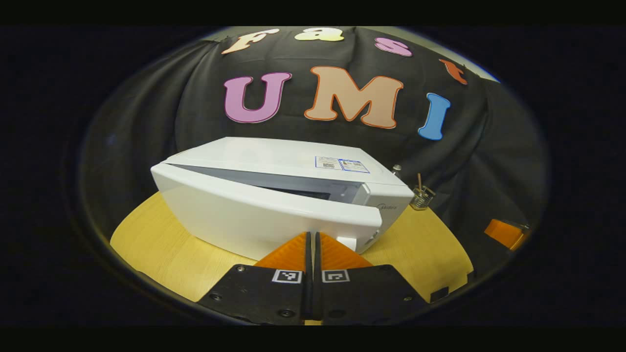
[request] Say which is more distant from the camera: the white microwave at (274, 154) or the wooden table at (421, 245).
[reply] wooden table
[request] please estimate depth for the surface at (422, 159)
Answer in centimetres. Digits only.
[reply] 56.2
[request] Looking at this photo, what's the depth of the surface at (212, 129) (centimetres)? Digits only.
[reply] 57.5
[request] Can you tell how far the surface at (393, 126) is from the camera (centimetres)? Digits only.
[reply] 53.2
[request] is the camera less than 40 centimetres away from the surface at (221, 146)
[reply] Yes
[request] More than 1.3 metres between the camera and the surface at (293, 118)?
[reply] No
